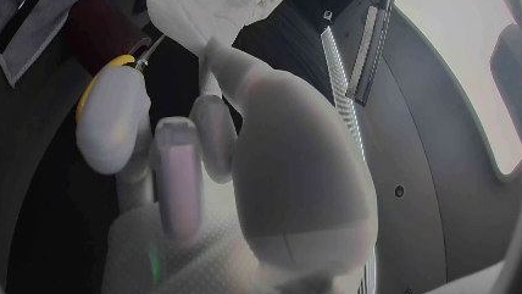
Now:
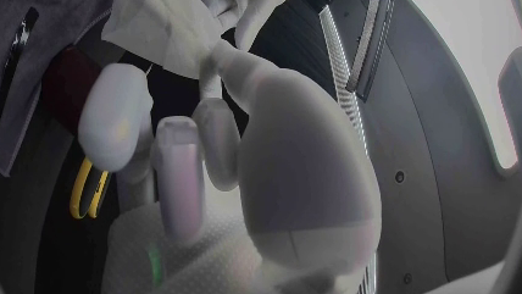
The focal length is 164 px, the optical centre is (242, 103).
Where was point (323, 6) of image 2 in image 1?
[325, 28]
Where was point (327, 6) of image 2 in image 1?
[328, 27]
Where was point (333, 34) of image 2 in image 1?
[334, 54]
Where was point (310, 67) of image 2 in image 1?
[310, 83]
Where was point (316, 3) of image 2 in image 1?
[318, 25]
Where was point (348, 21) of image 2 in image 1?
[348, 41]
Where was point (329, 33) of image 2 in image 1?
[330, 52]
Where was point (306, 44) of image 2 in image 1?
[307, 61]
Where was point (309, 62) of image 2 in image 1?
[309, 78]
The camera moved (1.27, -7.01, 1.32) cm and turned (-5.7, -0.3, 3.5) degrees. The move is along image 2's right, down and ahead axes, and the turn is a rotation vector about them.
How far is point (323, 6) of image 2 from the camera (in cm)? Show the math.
Match in image 1: (325, 28)
Lens distortion: too large to triangulate
Estimated depth ≈ 205.7 cm
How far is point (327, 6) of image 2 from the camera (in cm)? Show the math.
Match in image 1: (328, 27)
Lens distortion: too large to triangulate
Estimated depth ≈ 201.9 cm
